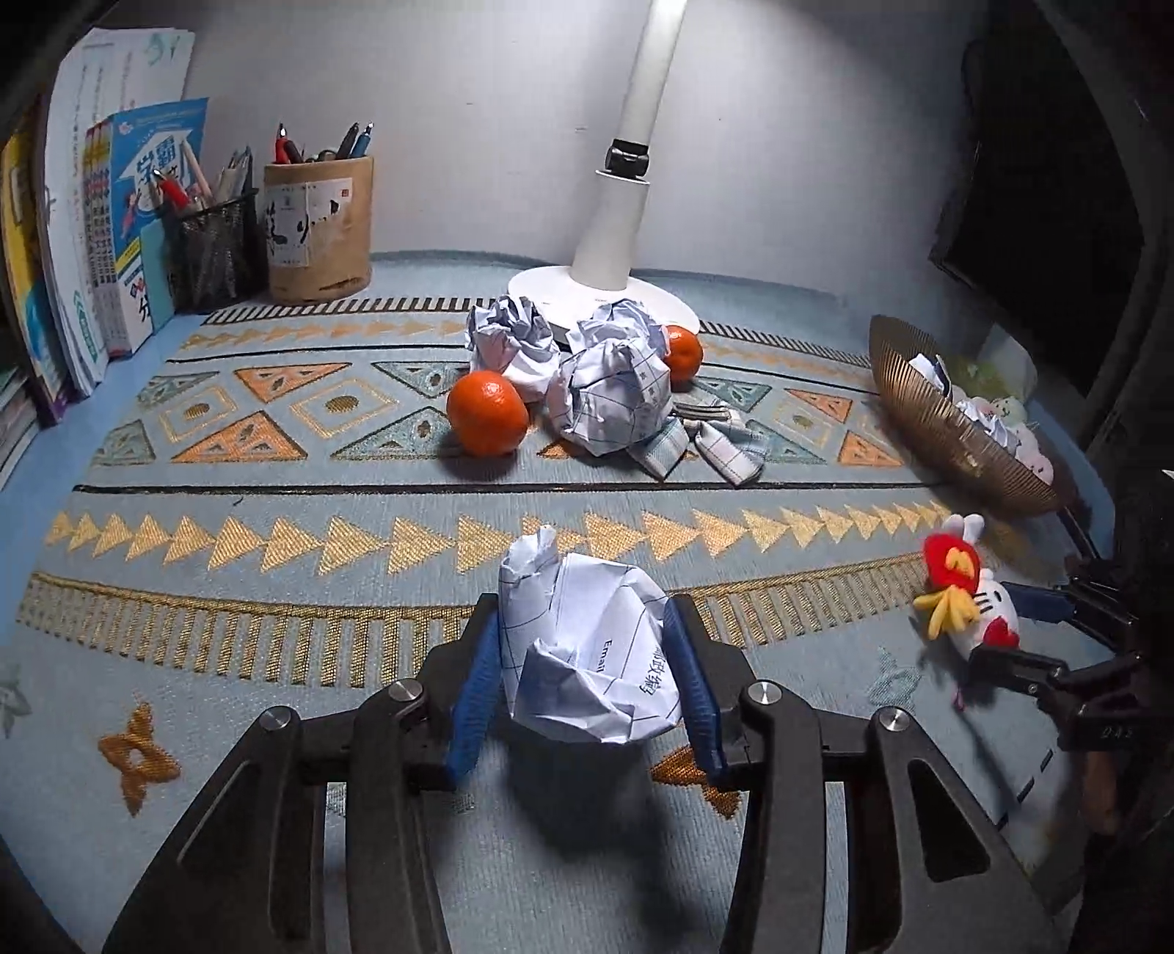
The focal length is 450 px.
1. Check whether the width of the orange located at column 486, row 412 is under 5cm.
yes
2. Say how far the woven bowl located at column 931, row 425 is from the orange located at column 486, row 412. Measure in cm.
That's roughly 30.4cm.
